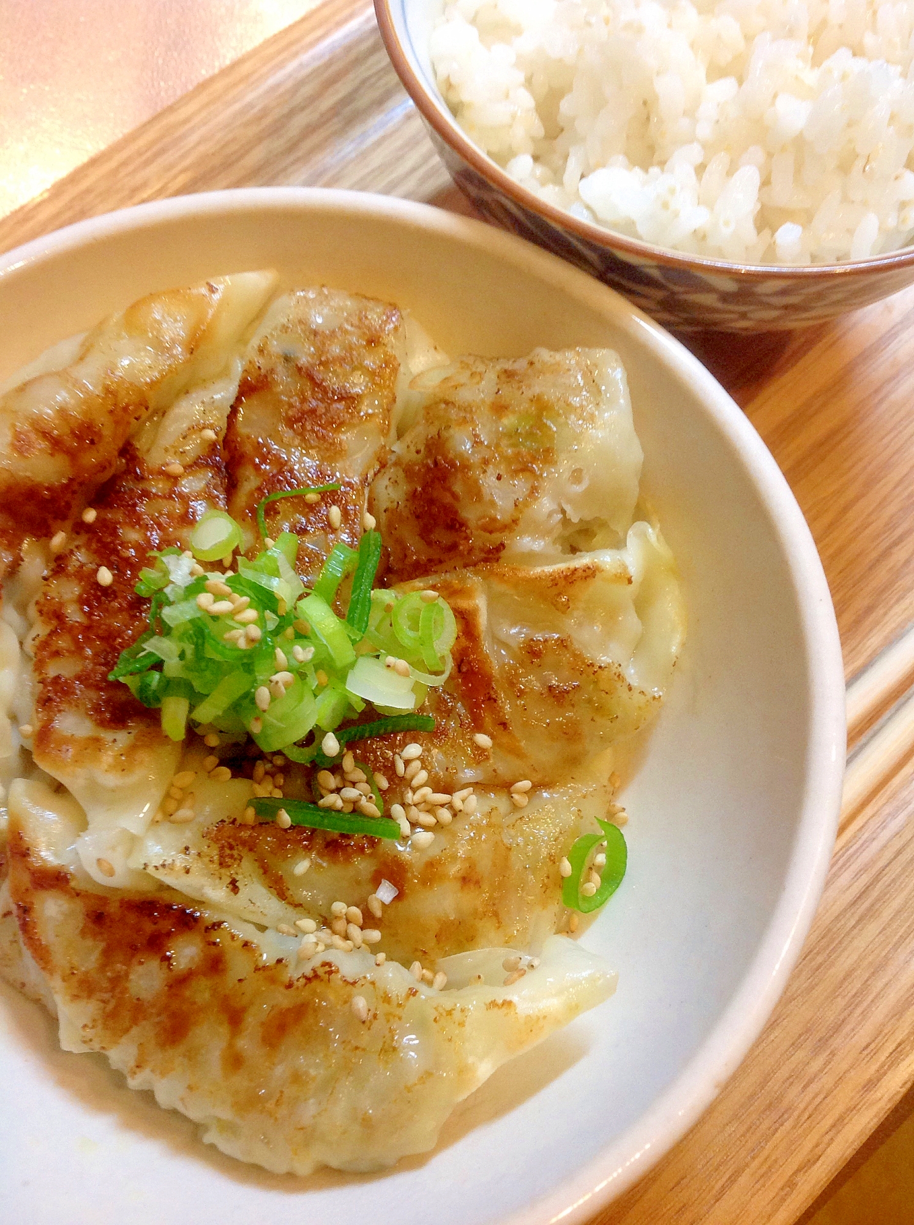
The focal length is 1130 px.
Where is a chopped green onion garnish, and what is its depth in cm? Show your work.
Position in the image: (291, 626)
Endpoints: (146, 631), (450, 663)
Apparent size = √((450 - 146)² + (663 - 631)²) = 306 px
Real size ≈ 4.3 cm
Distance = focal length · real size / apparent size = 1130 · 4.3 / 306 = 15.9 cm
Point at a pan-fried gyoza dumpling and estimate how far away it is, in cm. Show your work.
Position in the image: (316, 411)
Endpoints: (302, 573), (341, 291)
Apparent size = √((341 - 302)² + (573 - 291)²) = 285 px
Real size ≈ 4.5 cm
Distance = focal length · real size / apparent size = 1130 · 4.5 / 285 = 17.8 cm
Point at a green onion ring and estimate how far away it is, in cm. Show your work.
Position in the image: (606, 873)
Endpoints: (576, 909), (615, 825)
Apparent size = √((615 - 576)² + (909 - 825)²) = 93 px
Real size ≈ 1.4 cm
Distance = focal length · real size / apparent size = 1130 · 1.4 / 93 = 17.0 cm
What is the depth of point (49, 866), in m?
0.154
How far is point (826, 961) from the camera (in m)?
0.175
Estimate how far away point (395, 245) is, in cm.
18.7
